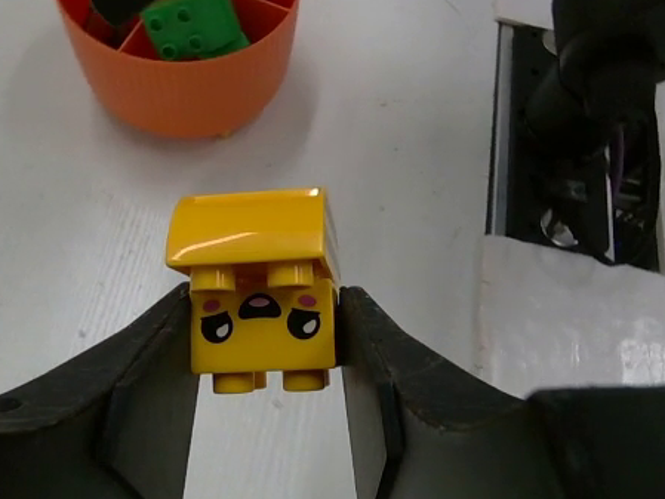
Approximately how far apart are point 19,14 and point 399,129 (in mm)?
303

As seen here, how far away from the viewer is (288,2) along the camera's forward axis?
13.96 inches

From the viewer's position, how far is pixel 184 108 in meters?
0.34

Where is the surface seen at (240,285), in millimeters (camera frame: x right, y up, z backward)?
(-21, -8, -129)

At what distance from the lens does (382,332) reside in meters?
0.11

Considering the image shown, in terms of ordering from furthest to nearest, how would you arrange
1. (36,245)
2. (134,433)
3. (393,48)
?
(393,48) → (36,245) → (134,433)

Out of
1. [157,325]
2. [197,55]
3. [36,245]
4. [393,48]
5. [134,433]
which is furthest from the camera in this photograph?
[393,48]

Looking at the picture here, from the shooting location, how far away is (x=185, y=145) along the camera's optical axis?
398mm

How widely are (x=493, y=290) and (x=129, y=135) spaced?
270mm

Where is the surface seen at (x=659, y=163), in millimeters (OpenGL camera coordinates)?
(246, 65, -450)

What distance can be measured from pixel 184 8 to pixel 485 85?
25.8cm

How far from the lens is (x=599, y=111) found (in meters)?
0.36

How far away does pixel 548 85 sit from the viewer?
0.40 metres

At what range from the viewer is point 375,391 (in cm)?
8.3

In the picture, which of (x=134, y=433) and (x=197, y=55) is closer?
(x=134, y=433)

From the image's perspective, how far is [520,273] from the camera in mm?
398

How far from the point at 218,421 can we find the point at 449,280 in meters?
0.17

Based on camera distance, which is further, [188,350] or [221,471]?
[221,471]

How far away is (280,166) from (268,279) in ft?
0.95

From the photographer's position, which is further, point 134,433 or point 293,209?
point 293,209

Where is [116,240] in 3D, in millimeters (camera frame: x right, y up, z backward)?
(-139, 6, -363)

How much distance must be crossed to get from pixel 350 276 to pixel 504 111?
187mm

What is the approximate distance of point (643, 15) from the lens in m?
0.31
